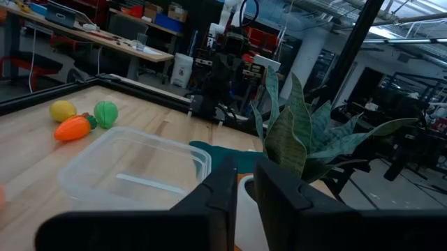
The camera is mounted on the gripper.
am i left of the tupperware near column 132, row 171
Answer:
No
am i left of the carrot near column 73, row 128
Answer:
No
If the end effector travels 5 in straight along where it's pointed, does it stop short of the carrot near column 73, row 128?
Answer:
Yes
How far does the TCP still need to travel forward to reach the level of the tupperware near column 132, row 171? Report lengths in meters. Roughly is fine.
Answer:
About 0.24 m
